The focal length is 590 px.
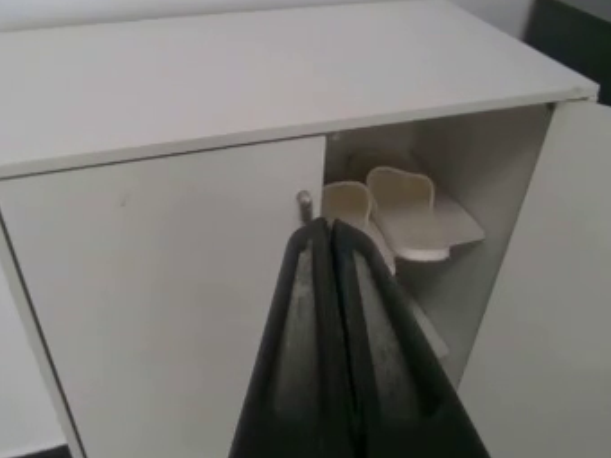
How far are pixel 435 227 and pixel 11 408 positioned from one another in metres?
0.744

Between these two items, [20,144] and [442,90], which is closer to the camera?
[20,144]

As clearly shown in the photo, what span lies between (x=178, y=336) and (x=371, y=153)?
43.2 cm

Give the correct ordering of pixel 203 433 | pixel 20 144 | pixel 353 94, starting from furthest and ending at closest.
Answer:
pixel 203 433
pixel 353 94
pixel 20 144

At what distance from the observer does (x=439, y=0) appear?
805mm

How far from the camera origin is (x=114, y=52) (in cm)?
60.4

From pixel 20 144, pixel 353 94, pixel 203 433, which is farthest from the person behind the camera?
pixel 203 433

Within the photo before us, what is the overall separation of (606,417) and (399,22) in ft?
1.797

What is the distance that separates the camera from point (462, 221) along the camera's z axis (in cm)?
76.9

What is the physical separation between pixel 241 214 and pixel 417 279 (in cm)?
48.1

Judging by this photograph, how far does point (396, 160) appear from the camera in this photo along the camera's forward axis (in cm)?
88.6

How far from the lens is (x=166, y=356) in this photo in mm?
588

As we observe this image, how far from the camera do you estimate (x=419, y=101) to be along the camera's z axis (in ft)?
1.772

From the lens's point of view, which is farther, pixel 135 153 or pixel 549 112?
pixel 549 112

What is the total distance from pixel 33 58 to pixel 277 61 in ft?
0.804

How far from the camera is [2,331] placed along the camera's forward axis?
2.776 ft

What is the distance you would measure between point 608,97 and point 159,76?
57.8 cm

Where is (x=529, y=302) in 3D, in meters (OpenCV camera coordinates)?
(0.274, 0.092, 0.728)

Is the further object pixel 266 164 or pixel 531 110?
pixel 531 110

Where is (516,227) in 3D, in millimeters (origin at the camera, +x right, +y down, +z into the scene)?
(247, -1, 700)

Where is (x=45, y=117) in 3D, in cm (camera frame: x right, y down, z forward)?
(-21.5, -9.2, 48.1)

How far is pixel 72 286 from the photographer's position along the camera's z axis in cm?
50.0

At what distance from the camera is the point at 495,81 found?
0.584 metres
